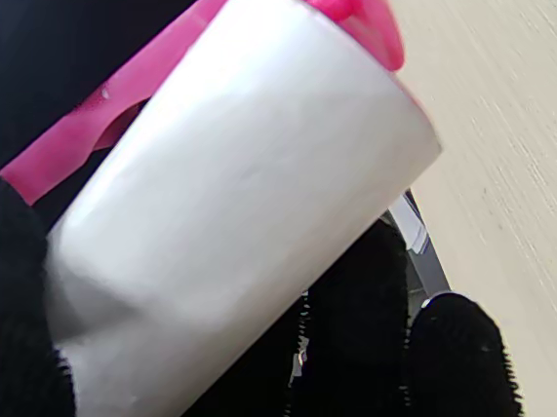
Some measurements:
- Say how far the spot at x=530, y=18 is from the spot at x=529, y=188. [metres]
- 0.111 m
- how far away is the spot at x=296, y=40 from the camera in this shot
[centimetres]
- 8.7 cm
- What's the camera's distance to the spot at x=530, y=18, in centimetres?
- 39.5 cm
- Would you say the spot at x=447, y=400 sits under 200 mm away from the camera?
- yes
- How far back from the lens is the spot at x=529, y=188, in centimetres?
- 41.8 cm
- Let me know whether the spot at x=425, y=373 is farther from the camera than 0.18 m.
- no
